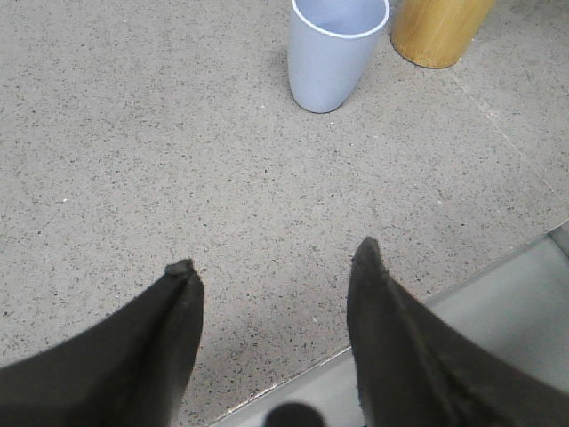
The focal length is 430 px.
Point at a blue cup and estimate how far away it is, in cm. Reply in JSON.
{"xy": [342, 40], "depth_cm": 32.5}
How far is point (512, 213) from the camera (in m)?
0.392
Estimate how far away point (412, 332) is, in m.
0.084
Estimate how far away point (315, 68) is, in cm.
36.1
